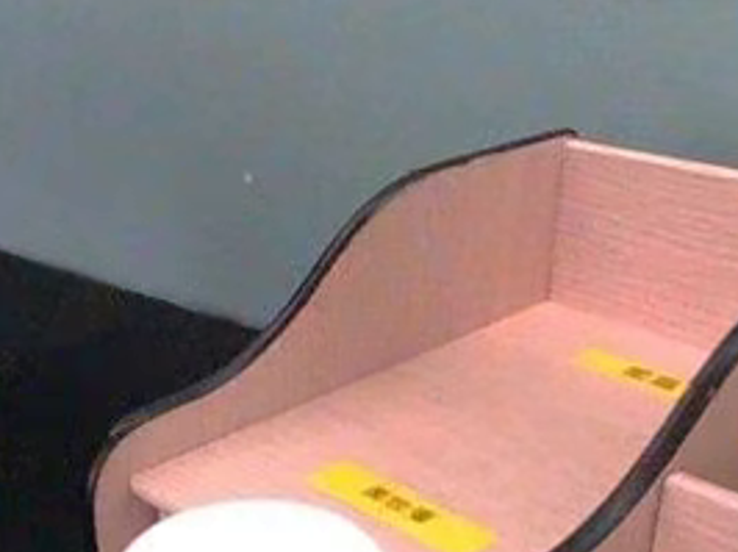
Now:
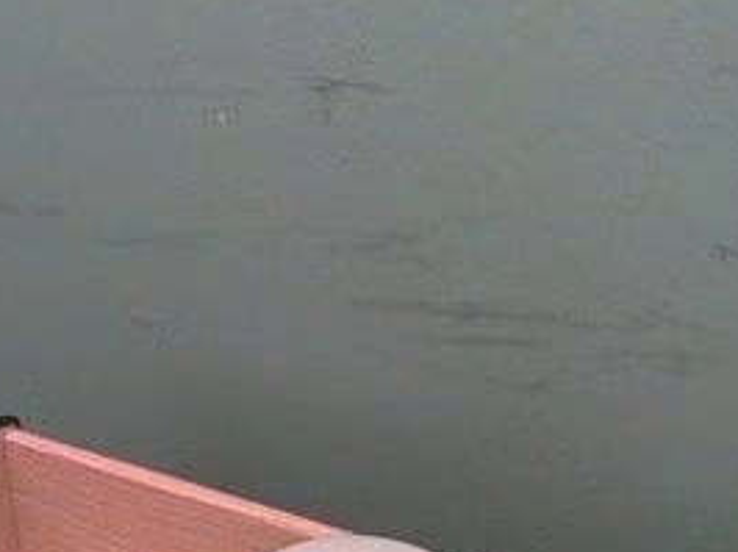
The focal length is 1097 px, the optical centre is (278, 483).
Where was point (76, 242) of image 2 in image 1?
[613, 2]
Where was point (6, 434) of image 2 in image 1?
[567, 142]
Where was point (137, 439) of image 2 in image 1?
hidden
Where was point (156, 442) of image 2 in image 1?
hidden
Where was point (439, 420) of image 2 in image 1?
out of view
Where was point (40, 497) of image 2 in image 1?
[590, 201]
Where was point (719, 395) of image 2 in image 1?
out of view
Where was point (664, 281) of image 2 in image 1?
out of view
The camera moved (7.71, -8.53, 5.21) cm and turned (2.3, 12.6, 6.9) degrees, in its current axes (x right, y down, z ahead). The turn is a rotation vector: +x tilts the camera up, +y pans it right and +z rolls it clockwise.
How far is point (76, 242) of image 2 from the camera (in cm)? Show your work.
In image 1: (613, 2)
Lens distortion: small
Without the rotation = (613, 2) rotated by (-2.3, -12.6, -6.9) degrees = (306, 49)
Parallax in x = 306 - 76 = 230 px
Pixels from centre = 306 - 278 = 28 px
Depth = (focal length * move right - pixels from centre * move ahead) / parallax = (1097 * 7.71 - 28 * 5.21) / 230 = (8457.87 - 145.88) / 230 = 8311.99 / 230 = 36.1 cm
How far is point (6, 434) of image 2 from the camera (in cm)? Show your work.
In image 1: (567, 142)
Lens distortion: small
Without the rotation = (567, 142) rotated by (-2.3, -12.6, -6.9) degrees = (280, 182)
Parallax in x = 280 - 6 = 274 px
Pixels from centre = 280 - 278 = 2 px
Depth = (focal length * move right - pixels from centre * move ahead) / parallax = (1097 * 7.71 - 2 * 5.21) / 274 = (8457.87 - 10.42) / 274 = 8447.45 / 274 = 30.8 cm
